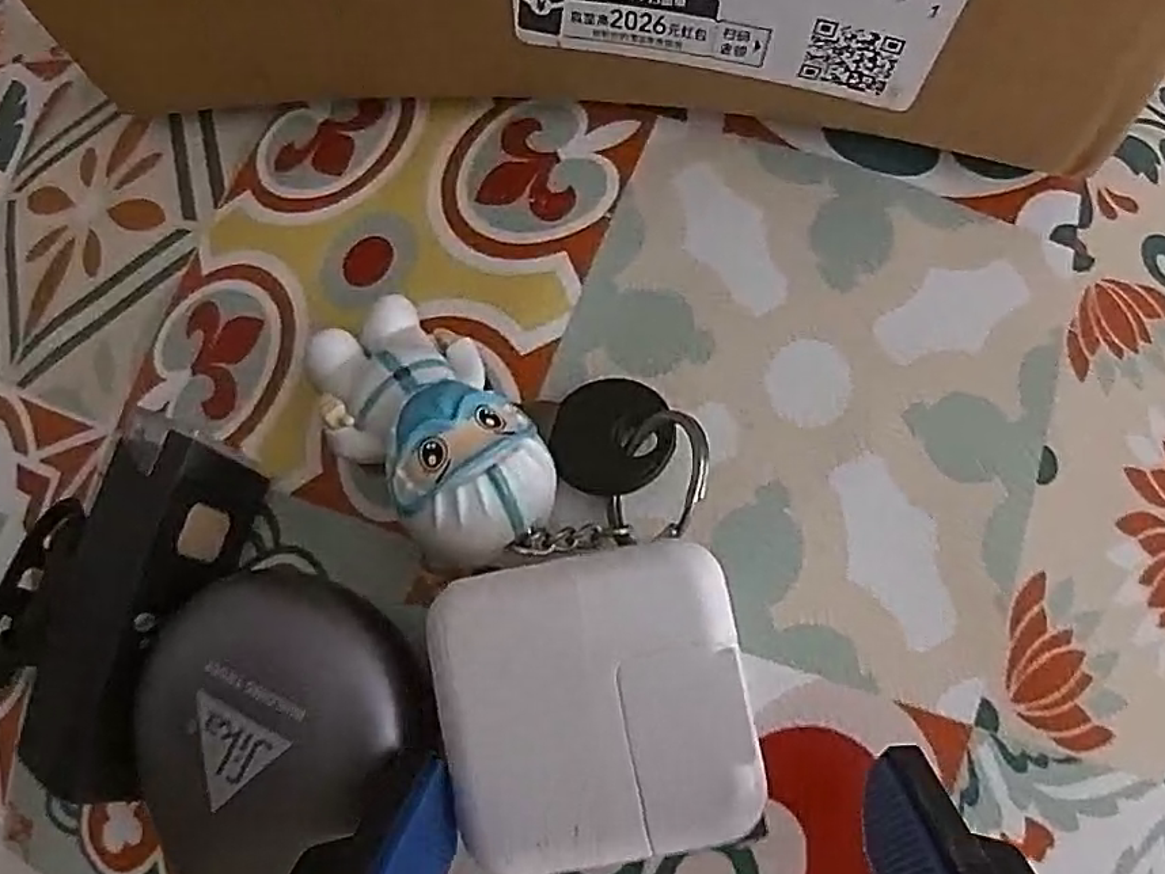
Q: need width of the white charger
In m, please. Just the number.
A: 0.042
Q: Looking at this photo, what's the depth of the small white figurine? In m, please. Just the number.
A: 0.125
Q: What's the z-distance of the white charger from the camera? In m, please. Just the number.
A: 0.113
